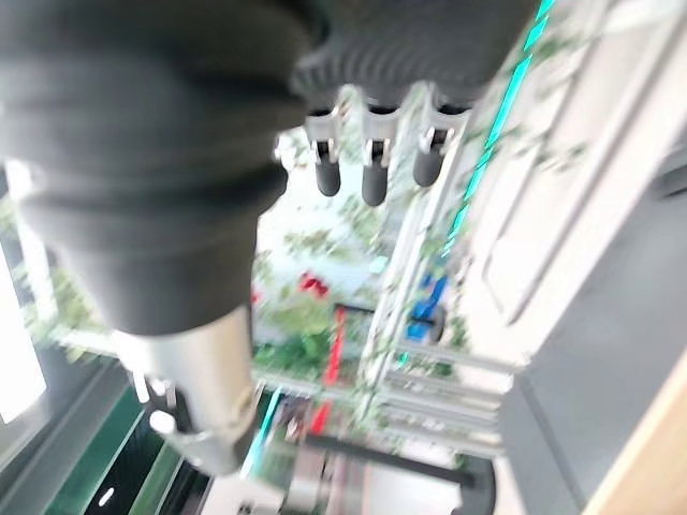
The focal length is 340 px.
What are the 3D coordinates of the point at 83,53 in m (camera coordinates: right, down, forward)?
(-0.035, -0.032, 0.049)

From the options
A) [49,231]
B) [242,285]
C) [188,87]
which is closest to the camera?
[188,87]

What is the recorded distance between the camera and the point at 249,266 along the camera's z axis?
0.140 metres

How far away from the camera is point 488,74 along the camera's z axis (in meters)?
0.078

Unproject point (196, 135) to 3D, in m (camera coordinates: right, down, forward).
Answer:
(-0.024, -0.026, 0.063)

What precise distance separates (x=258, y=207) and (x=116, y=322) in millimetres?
76

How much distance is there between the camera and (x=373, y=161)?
164 millimetres

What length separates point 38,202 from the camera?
73mm

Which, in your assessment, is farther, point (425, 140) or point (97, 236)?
point (425, 140)

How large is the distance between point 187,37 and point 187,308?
0.330 feet

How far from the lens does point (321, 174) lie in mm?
160

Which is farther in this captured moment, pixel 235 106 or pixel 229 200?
pixel 229 200

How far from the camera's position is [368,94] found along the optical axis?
9.4 cm

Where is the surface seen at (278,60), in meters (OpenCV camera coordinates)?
(-0.009, -0.040, 0.064)

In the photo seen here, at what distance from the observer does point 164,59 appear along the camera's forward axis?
0.052 metres

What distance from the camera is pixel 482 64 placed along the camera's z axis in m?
0.074

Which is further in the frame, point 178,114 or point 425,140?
point 425,140

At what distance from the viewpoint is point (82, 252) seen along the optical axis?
0.337 feet

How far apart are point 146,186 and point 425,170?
13.1cm

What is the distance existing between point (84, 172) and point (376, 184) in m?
0.138

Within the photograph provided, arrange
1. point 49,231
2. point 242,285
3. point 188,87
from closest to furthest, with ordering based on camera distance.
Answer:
point 188,87, point 49,231, point 242,285

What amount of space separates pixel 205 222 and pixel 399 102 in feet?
0.245

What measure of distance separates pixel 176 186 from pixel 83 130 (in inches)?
1.29
